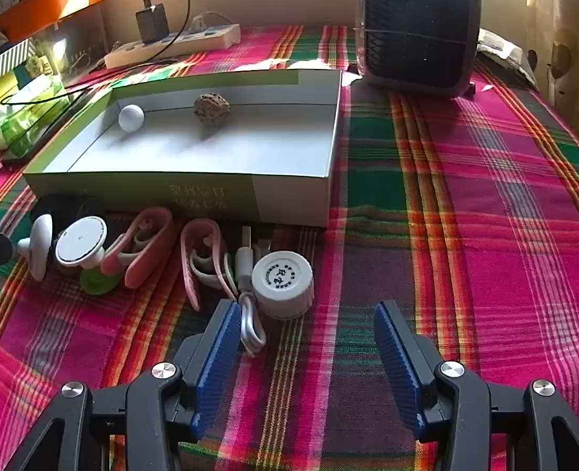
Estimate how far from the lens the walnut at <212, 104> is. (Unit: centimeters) 23.9
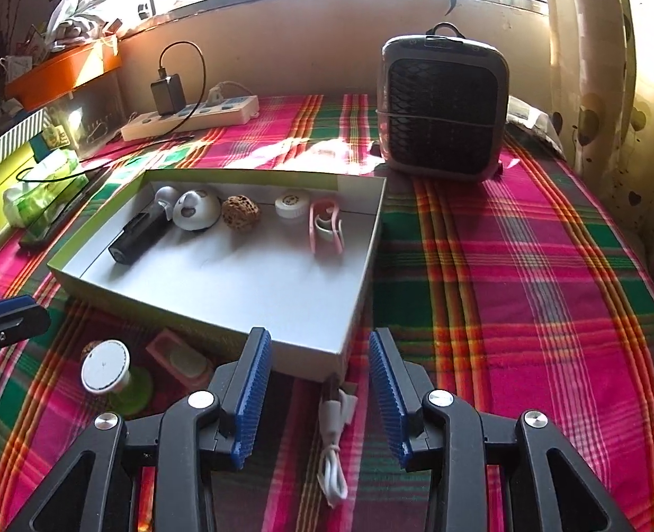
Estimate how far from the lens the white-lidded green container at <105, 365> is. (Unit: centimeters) 13.7
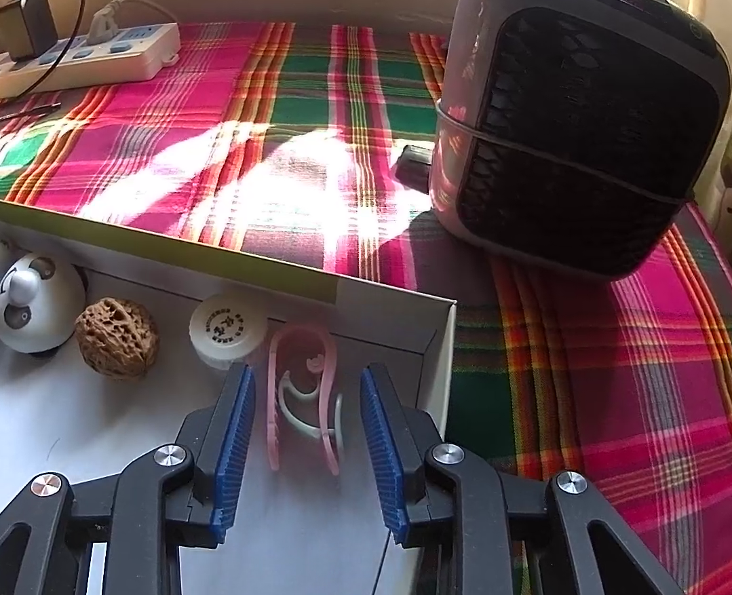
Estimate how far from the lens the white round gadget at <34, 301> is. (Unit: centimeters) 12.2
